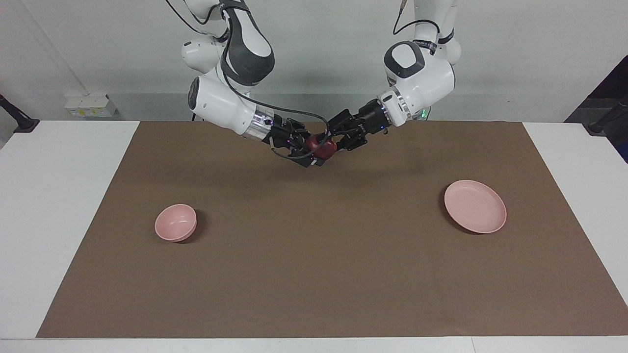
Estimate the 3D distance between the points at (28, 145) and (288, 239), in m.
1.075
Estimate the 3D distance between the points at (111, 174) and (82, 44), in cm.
102.9
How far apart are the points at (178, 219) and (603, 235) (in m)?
1.357
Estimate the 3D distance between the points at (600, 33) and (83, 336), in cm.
258.2
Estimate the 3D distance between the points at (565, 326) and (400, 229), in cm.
48.4
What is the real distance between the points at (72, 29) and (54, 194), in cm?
103.7
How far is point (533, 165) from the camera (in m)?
1.118
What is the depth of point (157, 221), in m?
0.912
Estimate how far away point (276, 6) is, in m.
1.485
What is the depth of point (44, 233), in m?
0.931
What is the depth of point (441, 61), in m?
0.685
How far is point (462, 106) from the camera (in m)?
2.026
